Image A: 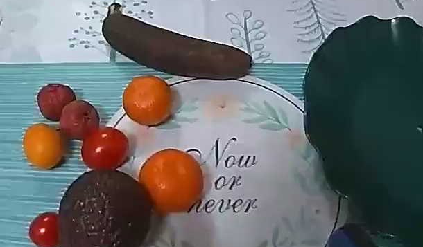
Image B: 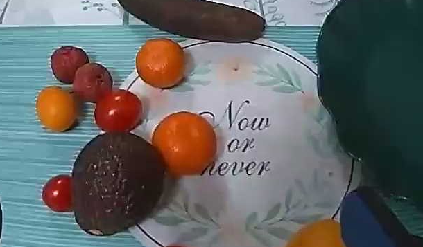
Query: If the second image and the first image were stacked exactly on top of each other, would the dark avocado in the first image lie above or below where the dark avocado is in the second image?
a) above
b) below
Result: b
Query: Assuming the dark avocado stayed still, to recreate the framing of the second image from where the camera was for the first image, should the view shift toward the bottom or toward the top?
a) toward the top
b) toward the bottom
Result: b
